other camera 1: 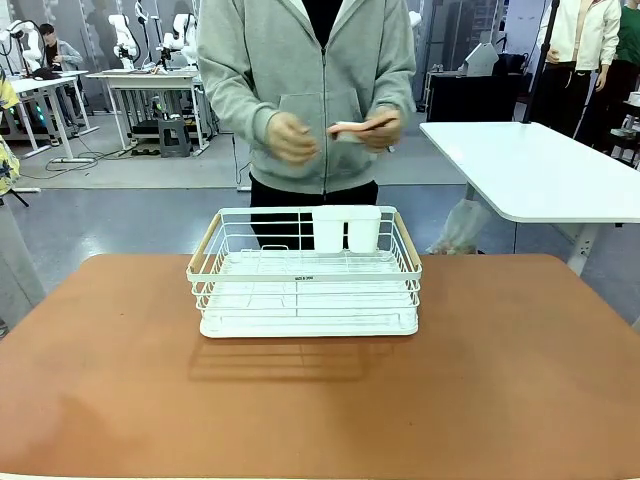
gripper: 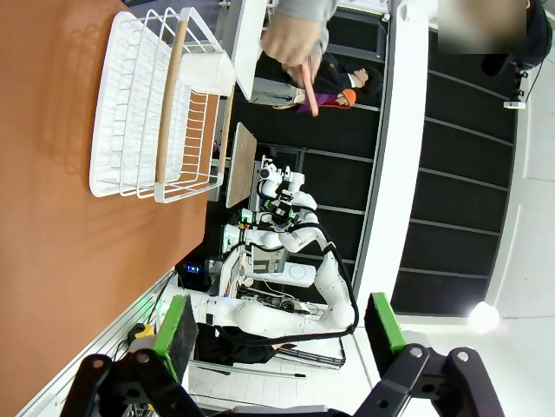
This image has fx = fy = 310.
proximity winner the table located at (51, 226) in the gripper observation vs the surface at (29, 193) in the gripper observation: surface at (29, 193) in the gripper observation
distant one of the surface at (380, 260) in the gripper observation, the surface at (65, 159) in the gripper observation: surface at (380, 260) in the gripper observation
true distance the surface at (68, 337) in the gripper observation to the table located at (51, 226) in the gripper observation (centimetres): 19
